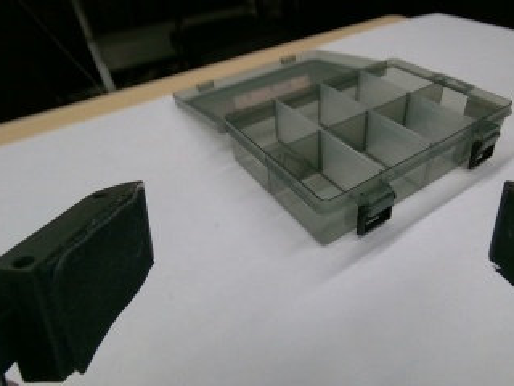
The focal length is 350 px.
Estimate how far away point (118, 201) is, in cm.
7.8
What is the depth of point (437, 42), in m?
0.504
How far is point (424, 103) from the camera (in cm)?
29.2
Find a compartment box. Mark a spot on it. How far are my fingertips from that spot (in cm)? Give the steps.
Where the fingertips would meet: at (328, 199), depth ≈ 11.2 cm
Compartment box: at (350, 127), depth ≈ 27.8 cm
Ahead = object depth − fingertip depth = 27.8 − 11.2 = 16.6 cm
Right of the fingertips ≈ 3.3 cm
Down from the fingertips ≈ -5.4 cm
Straight-line distance = √(ahead² + right² + down²) = √(16.6² + 3.3² + (-5.4)²) = 17.8 cm
